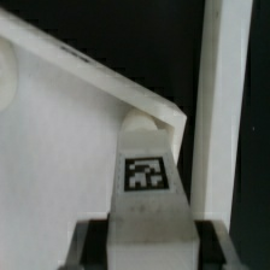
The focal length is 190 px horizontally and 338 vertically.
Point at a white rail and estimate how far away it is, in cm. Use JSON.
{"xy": [217, 85], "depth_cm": 12.8}
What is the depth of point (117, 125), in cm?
15.6
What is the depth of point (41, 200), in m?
0.161
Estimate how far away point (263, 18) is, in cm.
15.3
